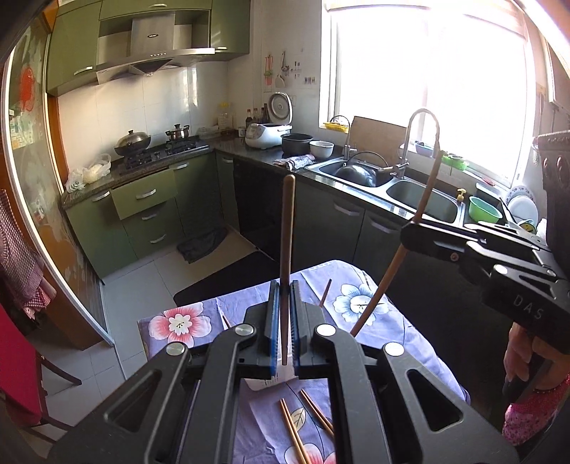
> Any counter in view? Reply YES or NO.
YES
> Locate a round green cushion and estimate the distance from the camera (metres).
not in the image
